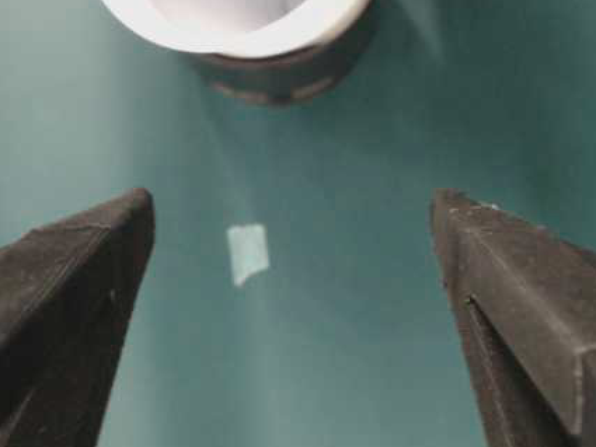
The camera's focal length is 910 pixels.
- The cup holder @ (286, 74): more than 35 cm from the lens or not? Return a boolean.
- false
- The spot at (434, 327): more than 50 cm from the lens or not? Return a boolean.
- false
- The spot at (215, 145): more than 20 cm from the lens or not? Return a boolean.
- true
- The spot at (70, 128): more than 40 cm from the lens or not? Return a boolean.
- false
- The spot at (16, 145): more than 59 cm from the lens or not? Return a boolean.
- false
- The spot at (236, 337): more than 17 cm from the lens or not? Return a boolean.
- true
